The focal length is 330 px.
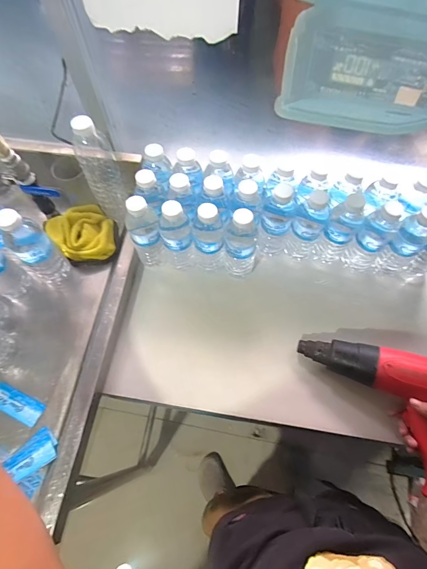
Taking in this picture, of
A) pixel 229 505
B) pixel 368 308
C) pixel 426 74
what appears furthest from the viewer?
pixel 368 308

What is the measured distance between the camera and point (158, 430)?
131.8 cm

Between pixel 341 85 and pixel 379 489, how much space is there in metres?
1.453

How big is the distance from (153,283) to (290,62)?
1.428 ft

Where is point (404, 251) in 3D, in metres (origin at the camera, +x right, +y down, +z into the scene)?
(0.330, -0.058, 0.574)

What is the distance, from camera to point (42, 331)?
61.9 cm

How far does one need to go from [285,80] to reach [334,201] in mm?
219

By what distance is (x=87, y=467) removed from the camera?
125.1cm

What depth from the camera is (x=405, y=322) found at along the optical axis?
62.8cm

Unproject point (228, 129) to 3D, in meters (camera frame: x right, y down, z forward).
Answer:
(0.027, -0.270, 0.578)

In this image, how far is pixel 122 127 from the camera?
61.7 centimetres

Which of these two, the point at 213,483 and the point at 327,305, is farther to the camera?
the point at 213,483

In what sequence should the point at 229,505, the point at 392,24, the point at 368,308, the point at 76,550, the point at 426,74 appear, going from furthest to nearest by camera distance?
the point at 76,550
the point at 368,308
the point at 229,505
the point at 426,74
the point at 392,24

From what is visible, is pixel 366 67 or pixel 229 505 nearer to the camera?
pixel 366 67

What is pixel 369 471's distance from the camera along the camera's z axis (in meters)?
1.325

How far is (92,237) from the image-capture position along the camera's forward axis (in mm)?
634

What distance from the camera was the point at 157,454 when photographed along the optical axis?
4.219 feet

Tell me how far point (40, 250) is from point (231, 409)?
1.358ft

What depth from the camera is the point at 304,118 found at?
539 millimetres

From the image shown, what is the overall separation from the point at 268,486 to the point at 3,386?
1.100 metres

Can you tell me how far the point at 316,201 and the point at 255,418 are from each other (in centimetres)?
37.5

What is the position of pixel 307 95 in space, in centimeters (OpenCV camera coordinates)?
(14.3, -28.6, 50.3)

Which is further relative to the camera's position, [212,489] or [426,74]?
[212,489]
